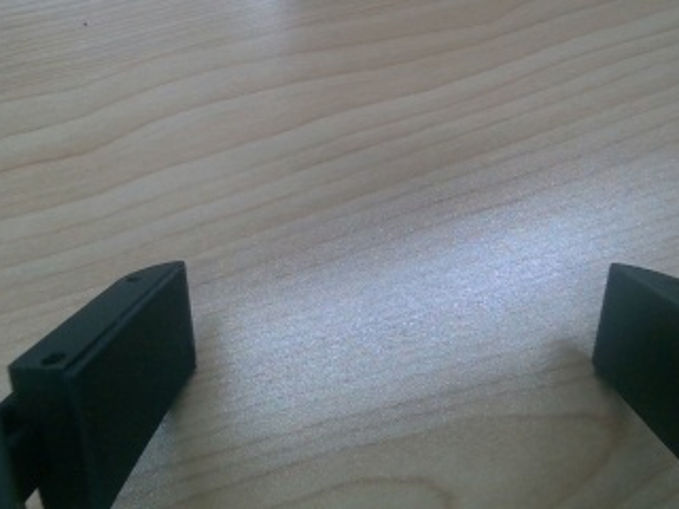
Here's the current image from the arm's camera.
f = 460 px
(1) Is pixel (584, 253) further back in the scene than pixel (578, 469)?
a) Yes
b) No
Solution: a
(2) Is pixel (436, 287) nearer the camera than pixel (599, 126), or is it the reverse?
a) pixel (599, 126)
b) pixel (436, 287)
Solution: b
(3) What's the camera depth reading for pixel (253, 259)?
a) 113 mm
b) 73 mm
Solution: a
(4) Range to pixel (427, 425)?
a) 95 mm
b) 59 mm
Solution: a
(5) What distance separates pixel (616, 329) from the camera?
a) 153 mm
b) 78 mm
Solution: b
(6) Between pixel (253, 259) and pixel (584, 253), how far is it?
a) 48 mm
b) 231 mm
c) 82 mm
d) 137 mm
Solution: c
